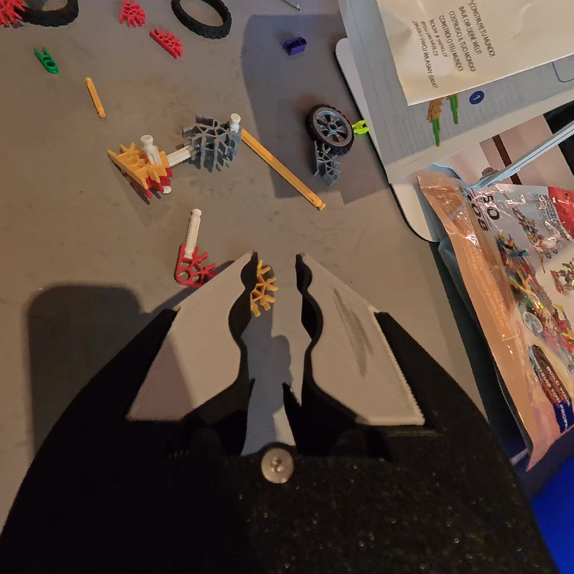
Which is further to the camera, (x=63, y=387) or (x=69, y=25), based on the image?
(x=69, y=25)

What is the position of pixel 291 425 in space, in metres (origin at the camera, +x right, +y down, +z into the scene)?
(0.002, 0.081, 0.165)

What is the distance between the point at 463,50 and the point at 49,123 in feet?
0.682

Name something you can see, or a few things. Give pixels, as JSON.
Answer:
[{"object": "yellow connector", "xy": [262, 288]}]

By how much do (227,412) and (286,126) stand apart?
0.742ft

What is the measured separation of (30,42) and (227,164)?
0.423 feet

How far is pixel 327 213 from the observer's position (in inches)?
8.67

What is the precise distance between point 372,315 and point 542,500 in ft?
0.853

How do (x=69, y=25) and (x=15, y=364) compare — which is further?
(x=69, y=25)

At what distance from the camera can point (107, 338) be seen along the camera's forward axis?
0.457 ft

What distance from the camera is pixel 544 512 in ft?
0.686

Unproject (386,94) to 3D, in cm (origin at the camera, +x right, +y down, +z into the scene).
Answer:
(6.6, -12.8, 18.8)

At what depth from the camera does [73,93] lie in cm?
16.5

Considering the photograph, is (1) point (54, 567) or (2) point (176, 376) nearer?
(1) point (54, 567)

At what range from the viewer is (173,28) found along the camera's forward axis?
207 millimetres

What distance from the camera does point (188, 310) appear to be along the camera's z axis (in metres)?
0.095

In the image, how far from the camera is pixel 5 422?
0.116m

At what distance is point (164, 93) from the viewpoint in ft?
0.622
